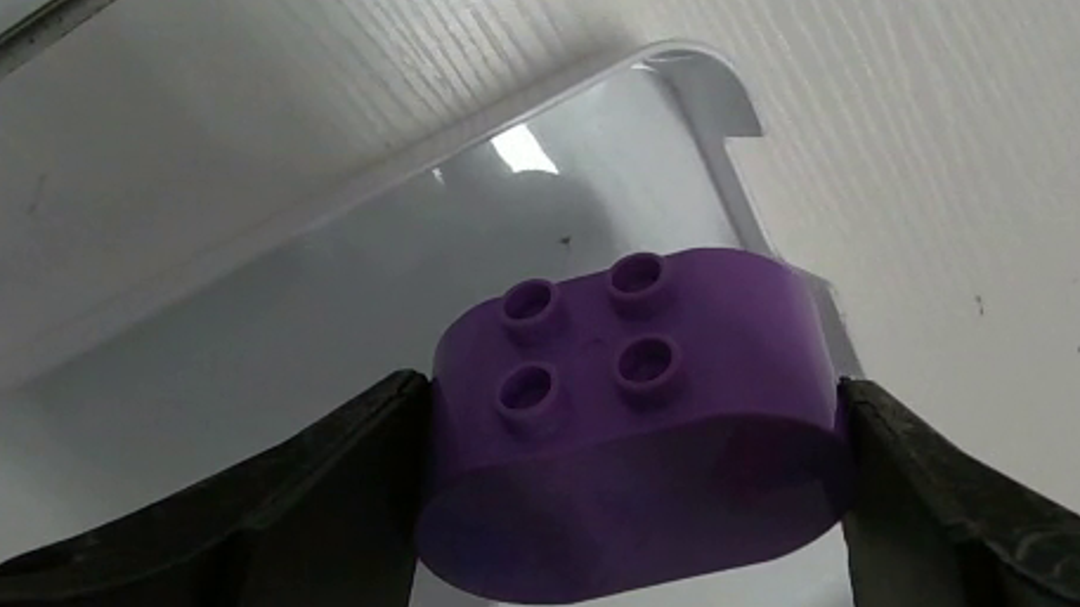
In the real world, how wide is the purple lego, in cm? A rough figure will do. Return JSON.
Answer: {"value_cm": 6}
